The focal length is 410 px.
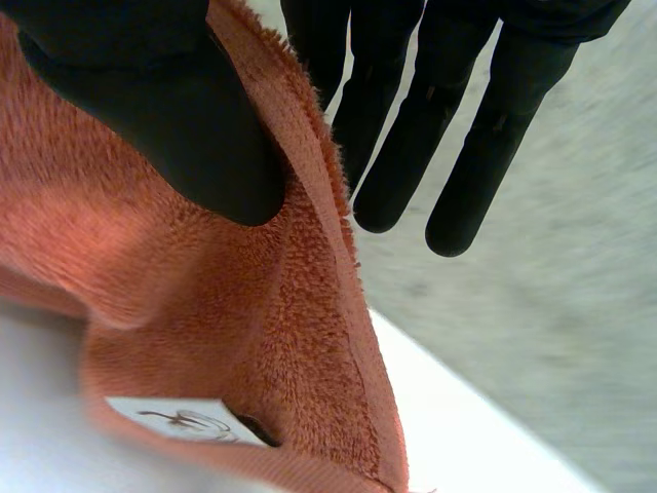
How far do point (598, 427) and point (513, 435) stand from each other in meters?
0.11

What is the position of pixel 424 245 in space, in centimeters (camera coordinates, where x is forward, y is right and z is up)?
(61.3, 15.1, -0.4)

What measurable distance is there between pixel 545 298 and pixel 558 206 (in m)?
0.12

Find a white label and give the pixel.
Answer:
[176, 419]

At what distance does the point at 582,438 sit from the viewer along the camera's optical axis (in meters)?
0.55

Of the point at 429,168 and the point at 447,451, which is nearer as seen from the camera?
the point at 447,451

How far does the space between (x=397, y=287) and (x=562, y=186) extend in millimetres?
268

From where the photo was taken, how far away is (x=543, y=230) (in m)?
0.55

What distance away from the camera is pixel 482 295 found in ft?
1.92

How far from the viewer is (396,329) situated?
0.64m

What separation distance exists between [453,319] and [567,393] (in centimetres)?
17.7

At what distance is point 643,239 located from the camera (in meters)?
0.50

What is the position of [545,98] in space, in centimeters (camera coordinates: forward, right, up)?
(53.3, 29.3, 19.3)

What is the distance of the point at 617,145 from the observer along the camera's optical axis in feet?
1.65

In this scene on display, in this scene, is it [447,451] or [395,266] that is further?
[395,266]

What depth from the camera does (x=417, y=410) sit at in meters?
0.46

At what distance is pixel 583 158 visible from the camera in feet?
1.71
